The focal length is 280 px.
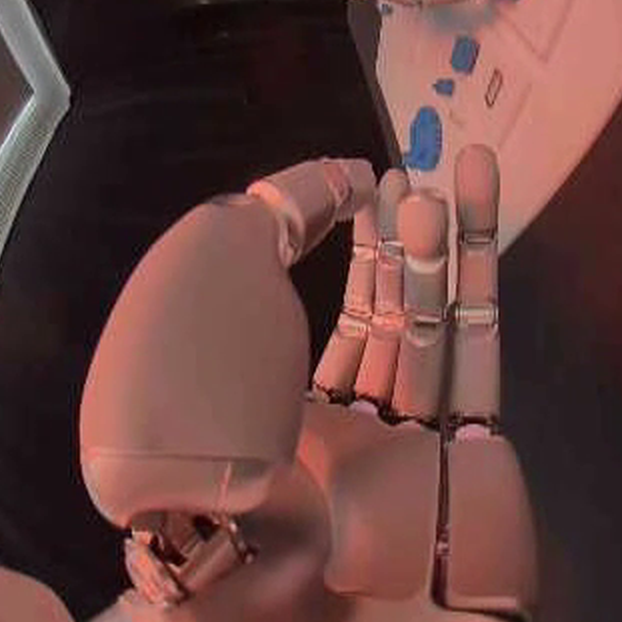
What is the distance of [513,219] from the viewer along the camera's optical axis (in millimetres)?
165

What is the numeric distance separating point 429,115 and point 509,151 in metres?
0.13

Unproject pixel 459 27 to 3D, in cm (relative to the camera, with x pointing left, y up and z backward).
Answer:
(-14.6, 20.3, -16.8)

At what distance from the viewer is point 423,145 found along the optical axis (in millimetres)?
266

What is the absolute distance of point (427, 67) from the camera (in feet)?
0.80

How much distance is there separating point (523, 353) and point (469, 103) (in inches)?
7.01

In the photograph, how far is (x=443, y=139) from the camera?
244 millimetres

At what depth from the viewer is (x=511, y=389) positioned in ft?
0.59

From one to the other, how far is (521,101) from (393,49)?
0.28 meters

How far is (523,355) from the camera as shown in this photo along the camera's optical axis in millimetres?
169

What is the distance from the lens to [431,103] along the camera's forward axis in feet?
0.83

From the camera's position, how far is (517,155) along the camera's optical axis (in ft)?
0.48

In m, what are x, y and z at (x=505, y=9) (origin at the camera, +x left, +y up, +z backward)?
(-0.148, 0.164, -0.111)

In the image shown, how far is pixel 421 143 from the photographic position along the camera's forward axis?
0.27 m

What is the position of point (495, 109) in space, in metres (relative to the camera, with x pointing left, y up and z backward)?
(-0.150, 0.119, -0.157)
